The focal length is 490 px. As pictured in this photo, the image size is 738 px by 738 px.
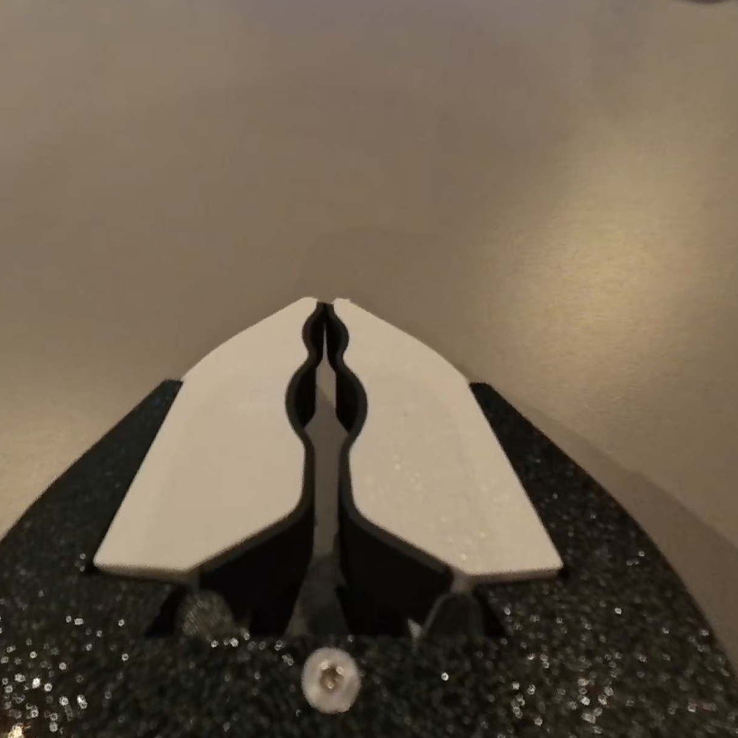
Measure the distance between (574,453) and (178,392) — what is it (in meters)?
0.115

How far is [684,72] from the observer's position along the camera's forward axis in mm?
202

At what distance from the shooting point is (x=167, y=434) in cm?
8.2

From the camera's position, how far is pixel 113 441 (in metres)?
0.079

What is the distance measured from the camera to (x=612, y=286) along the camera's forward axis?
17.1 centimetres

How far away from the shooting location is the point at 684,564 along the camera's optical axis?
141 mm

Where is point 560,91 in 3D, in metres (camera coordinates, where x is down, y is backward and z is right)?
(-0.115, -0.203, 0.077)

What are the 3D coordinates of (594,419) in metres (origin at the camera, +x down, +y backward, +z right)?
(0.014, -0.155, 0.066)

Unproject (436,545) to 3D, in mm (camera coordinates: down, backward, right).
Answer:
(24, -70, 8)

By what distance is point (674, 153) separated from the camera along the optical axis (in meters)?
0.188

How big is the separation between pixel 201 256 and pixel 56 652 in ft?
0.507

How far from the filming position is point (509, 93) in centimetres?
20.4

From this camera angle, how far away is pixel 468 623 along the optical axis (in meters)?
0.061

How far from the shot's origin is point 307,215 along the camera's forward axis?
7.43 inches
